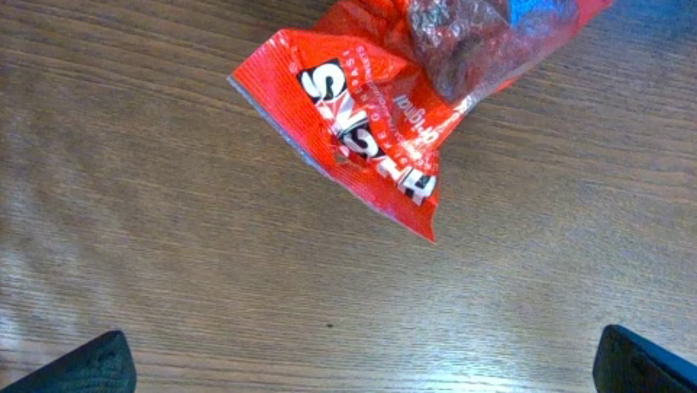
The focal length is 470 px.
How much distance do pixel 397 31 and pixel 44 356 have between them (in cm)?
25.6

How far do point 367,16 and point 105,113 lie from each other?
0.14 meters

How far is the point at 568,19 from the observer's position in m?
0.20

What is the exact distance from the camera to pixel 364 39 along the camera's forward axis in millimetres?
196

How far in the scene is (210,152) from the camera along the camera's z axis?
24.1cm

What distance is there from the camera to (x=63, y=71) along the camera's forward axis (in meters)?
0.23

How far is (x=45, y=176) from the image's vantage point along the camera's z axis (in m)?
0.24

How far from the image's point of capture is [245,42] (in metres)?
0.23

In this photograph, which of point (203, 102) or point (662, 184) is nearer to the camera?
point (203, 102)

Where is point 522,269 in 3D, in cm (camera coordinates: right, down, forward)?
(10.0, 4.2, 26.8)

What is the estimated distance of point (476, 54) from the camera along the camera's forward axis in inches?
7.59

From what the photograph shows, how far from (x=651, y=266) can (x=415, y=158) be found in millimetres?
175

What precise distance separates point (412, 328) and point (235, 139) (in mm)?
145

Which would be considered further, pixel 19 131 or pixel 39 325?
pixel 39 325

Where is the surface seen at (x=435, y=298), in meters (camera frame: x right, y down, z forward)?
(0.050, 0.058, 0.270)

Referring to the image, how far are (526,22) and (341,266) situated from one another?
0.15 metres

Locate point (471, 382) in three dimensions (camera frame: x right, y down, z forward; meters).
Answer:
(0.076, 0.114, 0.286)

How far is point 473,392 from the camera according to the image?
288mm

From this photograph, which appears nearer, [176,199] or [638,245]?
[176,199]

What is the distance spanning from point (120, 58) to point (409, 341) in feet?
0.70

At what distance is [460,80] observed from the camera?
0.20 meters
